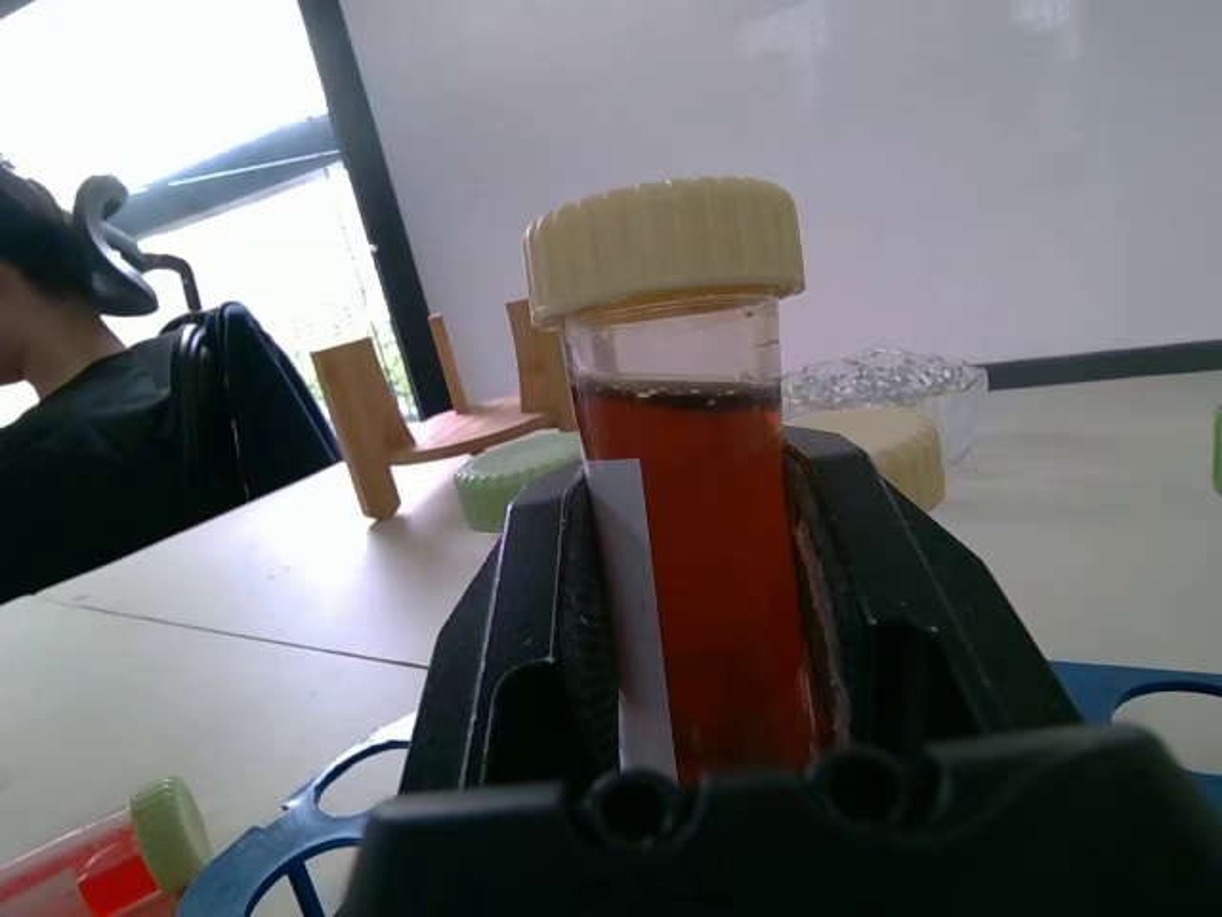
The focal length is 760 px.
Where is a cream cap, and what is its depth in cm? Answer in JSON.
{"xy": [667, 241], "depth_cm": 7.8}
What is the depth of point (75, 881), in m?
0.232
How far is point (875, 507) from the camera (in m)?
0.076
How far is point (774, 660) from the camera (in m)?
0.085
